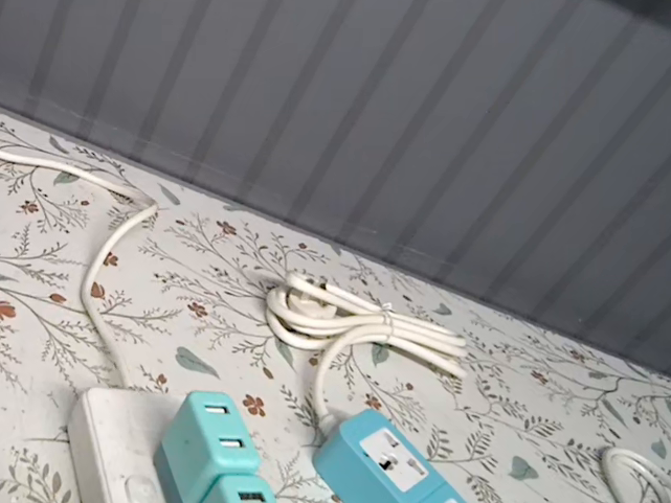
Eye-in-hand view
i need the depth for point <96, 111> 637 mm
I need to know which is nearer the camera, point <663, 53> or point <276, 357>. Point <276, 357>
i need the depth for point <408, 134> 715 mm
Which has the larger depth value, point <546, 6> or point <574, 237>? Point <574, 237>
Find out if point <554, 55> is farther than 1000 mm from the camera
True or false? False
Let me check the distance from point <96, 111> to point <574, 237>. 486 mm
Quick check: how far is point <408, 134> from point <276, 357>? 278 mm
